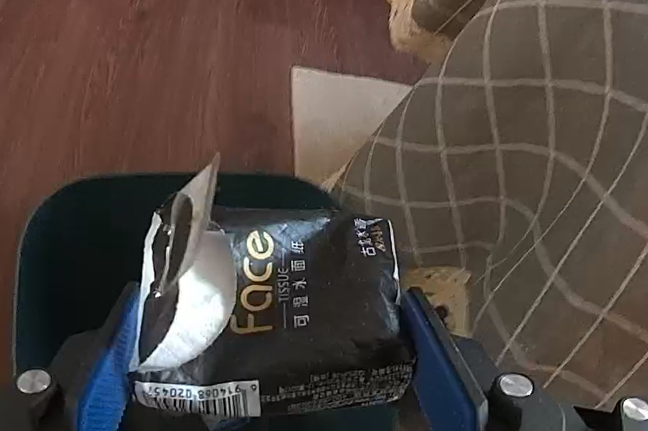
Tell me the width of the package at pixel x=266, y=311 in the real world. [cm] Reply in plain English.
Answer:
Around 6.4 cm across.
What's the camera's distance to the package at pixel x=266, y=311, in cm? Reply in plain English.
Answer:
Close to 10.4 cm.
distance camera the dark green trash bin
[cm] Reply in plain English.
Answer:
Roughly 32.1 cm.
how far the dark green trash bin at pixel x=81, y=241 from the package at pixel x=266, y=311
[cm] Reply in plain English.
Answer:
About 26.0 cm, straight-line.
